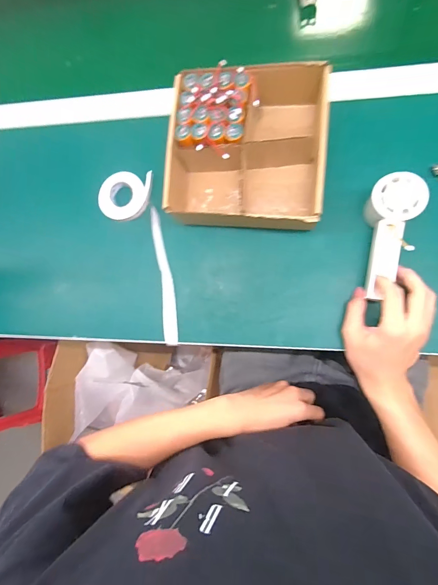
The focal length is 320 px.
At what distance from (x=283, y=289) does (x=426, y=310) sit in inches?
6.72

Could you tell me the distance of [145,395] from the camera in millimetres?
994

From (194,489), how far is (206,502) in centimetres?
2.5

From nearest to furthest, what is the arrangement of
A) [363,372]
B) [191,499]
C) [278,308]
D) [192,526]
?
[192,526] < [191,499] < [363,372] < [278,308]

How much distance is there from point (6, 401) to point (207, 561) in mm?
1492

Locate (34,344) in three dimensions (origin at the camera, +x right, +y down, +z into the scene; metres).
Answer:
(-0.668, 0.187, 1.163)

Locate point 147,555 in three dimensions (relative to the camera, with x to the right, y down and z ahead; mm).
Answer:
(-50, 183, 224)

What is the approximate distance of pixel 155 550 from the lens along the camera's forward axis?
227 mm

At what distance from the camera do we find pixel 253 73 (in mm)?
407

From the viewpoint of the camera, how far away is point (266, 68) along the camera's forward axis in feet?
1.34

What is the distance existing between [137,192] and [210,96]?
0.17 metres

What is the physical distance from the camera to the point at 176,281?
1.560 ft

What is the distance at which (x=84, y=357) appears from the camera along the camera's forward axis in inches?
36.98

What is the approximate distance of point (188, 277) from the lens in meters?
0.48

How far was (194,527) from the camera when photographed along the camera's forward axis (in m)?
0.24

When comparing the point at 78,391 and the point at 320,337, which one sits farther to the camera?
the point at 78,391

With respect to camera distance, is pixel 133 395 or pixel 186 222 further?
pixel 133 395

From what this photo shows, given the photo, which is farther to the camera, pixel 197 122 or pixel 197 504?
pixel 197 122

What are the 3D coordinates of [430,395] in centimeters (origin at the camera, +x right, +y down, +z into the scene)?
(63.6, 30.9, 96.4)

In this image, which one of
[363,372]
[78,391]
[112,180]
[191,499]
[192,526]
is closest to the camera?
[192,526]

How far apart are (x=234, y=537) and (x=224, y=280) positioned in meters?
0.31

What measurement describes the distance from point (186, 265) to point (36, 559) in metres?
0.35

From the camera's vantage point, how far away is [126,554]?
0.756ft
